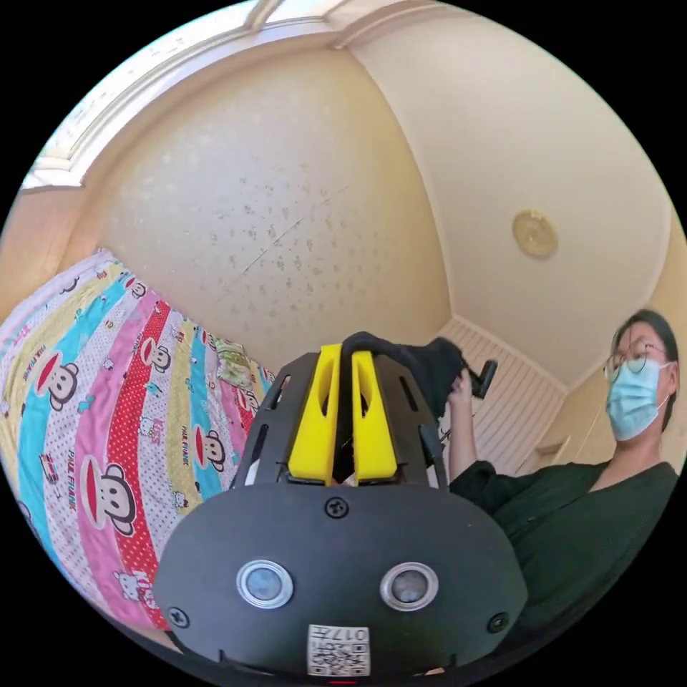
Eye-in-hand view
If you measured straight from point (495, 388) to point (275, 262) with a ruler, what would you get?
320.8 cm
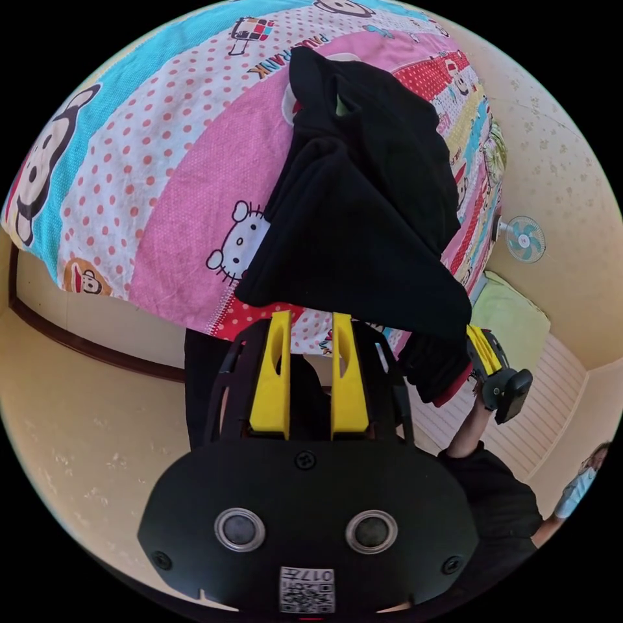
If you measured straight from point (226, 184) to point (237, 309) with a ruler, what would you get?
15.3 cm
